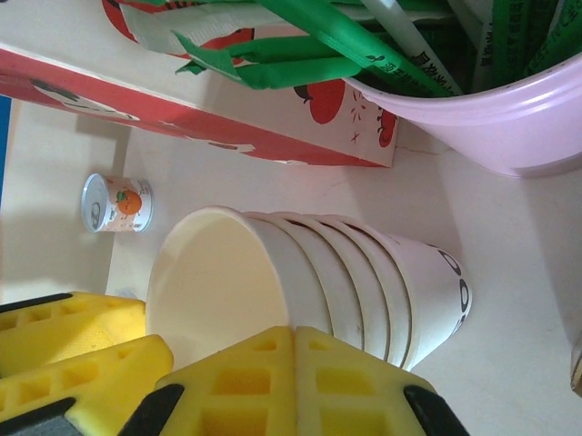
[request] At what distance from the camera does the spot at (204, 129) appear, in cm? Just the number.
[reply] 15.6
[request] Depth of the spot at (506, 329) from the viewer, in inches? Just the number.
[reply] 8.6
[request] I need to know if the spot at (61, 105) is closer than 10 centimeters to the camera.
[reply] No.
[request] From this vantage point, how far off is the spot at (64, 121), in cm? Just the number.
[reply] 52.5
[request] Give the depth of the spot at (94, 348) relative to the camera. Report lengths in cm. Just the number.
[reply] 14.7
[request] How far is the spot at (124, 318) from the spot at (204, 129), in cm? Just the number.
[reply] 8.8
